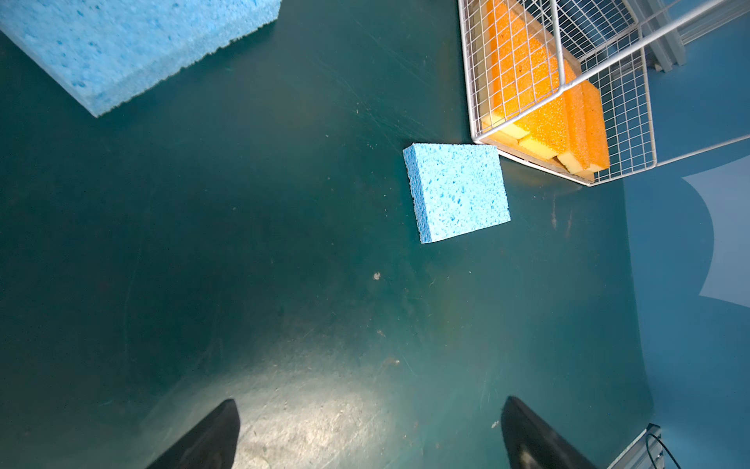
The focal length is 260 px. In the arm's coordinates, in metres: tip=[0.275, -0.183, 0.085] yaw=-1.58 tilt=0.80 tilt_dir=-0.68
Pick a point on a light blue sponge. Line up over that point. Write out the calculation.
Light blue sponge: pixel (454, 173)
Where the gripper would land: (299, 362)
Gap right in the picture ≈ 0.126 m
Gap up in the picture ≈ 0.134 m
Picture right, in the arm's axes = (cos(yaw), sin(yaw)) = (cos(-1.58), sin(-1.58)) = (-0.009, -1.000)
Picture up, in the arm's axes = (-sin(yaw), cos(yaw)) = (1.000, -0.009)
Move = gap right · picture right + gap up · picture up = 0.126 · (-0.009, -1.000) + 0.134 · (1.000, -0.009) = (0.133, -0.127) m
Goal = tip + move = (0.275, -0.183) + (0.133, -0.127) = (0.408, -0.310) m
Distance to move = √(0.133² + (-0.127)²) = 0.184 m
Lined up already (within 0.02 m)? 0.184 ≥ 0.02, so no
